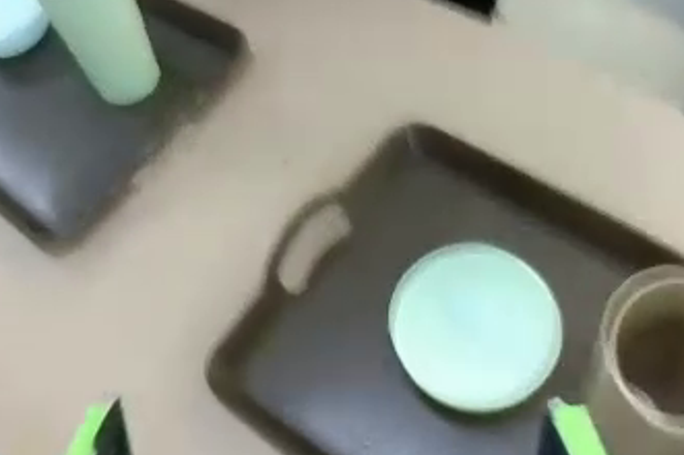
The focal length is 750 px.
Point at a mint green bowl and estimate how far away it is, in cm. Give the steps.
Position in the image: (474, 315)
Edge pixels: (404, 363), (550, 290)
Apparent size = √((550 - 404)² + (363 - 290)²) = 163 px
Actual size ≈ 11.1 cm
Depth = focal length · actual size / apparent size = 750 · 11.1 / 163 = 51.1 cm
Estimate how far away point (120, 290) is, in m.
0.616
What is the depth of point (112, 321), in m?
0.602
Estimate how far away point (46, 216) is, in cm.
66.3
